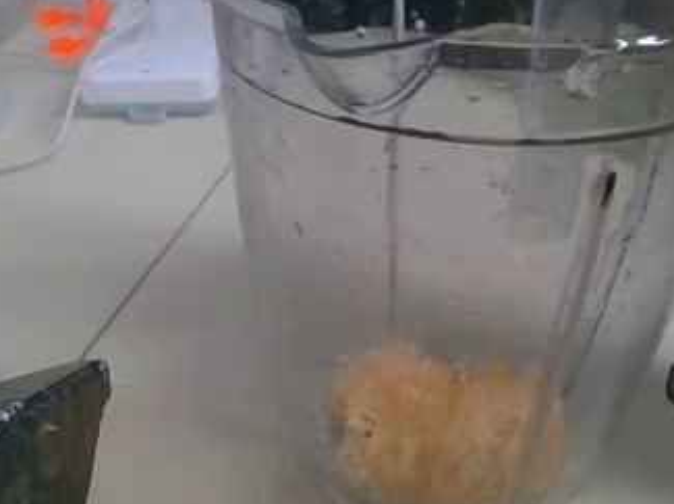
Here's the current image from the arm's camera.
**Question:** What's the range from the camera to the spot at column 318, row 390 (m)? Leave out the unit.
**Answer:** 0.211

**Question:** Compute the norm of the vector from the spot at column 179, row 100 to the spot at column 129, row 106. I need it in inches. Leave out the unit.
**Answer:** 1.2

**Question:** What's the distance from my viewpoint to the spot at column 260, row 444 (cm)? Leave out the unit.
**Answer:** 29.3

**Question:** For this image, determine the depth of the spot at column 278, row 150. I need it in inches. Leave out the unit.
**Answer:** 6.6

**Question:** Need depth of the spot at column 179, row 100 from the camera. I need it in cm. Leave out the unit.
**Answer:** 50.9

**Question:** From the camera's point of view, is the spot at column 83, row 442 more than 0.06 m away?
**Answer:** Yes

